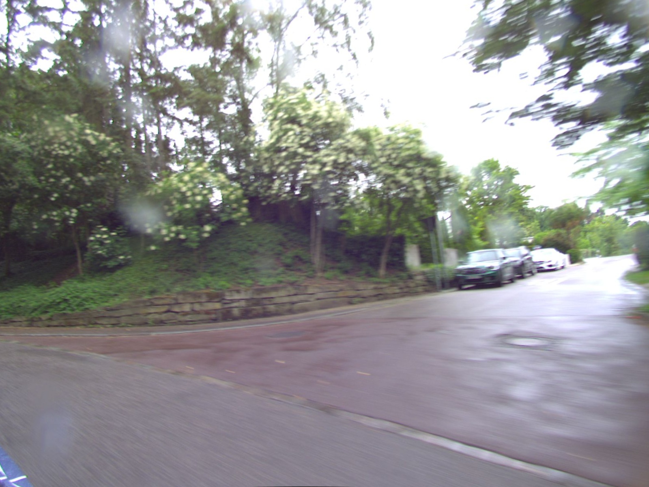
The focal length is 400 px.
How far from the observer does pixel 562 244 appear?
41024 millimetres

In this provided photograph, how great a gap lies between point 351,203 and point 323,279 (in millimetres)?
2595

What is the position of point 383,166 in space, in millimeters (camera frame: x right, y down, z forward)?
(2073, -2651, 14358)

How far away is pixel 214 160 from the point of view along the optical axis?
13.4 metres

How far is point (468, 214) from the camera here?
24.6 meters

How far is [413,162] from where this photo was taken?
15146 millimetres

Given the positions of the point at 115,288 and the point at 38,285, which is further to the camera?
the point at 38,285

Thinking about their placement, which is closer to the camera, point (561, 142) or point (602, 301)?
point (561, 142)

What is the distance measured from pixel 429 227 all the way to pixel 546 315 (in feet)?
41.5

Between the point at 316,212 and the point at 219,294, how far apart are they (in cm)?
644

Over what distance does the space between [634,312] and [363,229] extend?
34.2 ft

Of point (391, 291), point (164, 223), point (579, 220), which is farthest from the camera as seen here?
point (579, 220)

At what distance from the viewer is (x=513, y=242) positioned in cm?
4279

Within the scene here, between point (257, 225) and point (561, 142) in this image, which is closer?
point (561, 142)

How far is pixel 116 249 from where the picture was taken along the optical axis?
44.3ft

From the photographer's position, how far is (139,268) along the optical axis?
1318 centimetres

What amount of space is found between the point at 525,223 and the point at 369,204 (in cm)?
3152

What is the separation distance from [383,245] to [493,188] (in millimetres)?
31353

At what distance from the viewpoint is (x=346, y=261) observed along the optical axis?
50.3ft

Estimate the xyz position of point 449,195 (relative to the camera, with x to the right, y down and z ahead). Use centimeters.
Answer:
(474, -178, 1567)

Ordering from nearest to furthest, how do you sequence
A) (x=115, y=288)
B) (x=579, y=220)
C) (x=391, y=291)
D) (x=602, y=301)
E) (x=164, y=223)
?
(x=602, y=301), (x=115, y=288), (x=164, y=223), (x=391, y=291), (x=579, y=220)

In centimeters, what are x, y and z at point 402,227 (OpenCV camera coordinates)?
(317, -66, 1676)

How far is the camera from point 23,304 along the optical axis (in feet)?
37.0
